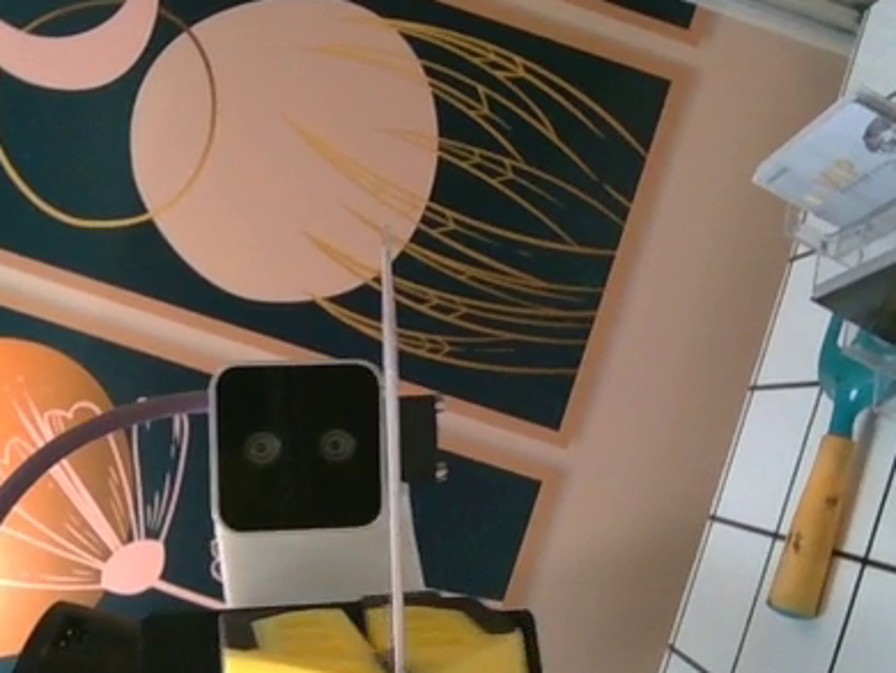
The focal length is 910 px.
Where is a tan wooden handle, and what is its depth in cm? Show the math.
Position in the image: (796, 593)
Edges: (792, 616), (837, 434)
Apparent size = √((837 - 792)² + (616 - 434)²) = 187 px
Actual size ≈ 10.2 cm
Depth = focal length · actual size / apparent size = 910 · 10.2 / 187 = 49.6 cm
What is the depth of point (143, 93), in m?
0.74
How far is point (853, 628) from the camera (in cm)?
45.7
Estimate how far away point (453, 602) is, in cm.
20.0
